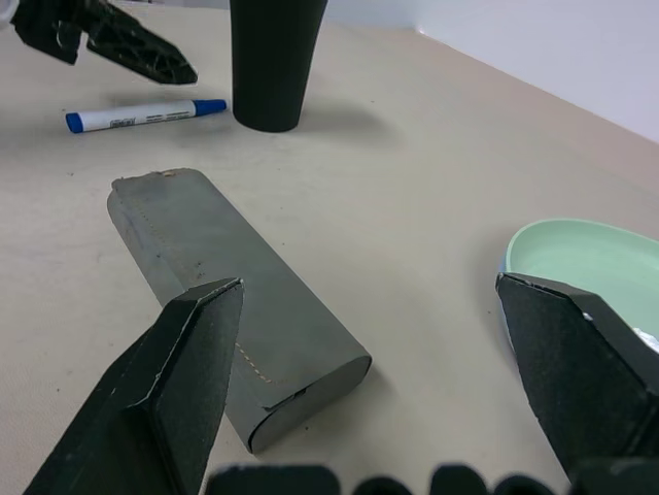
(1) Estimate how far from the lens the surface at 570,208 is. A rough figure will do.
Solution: The depth is 0.36 meters.
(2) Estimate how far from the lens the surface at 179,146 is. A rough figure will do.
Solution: The depth is 0.31 meters.
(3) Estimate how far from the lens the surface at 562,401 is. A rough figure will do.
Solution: The depth is 0.08 meters.
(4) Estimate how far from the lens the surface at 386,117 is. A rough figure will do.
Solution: The depth is 0.43 meters.
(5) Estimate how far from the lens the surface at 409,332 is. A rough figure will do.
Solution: The depth is 0.21 meters.
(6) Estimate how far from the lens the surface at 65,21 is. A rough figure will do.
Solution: The depth is 0.26 meters.
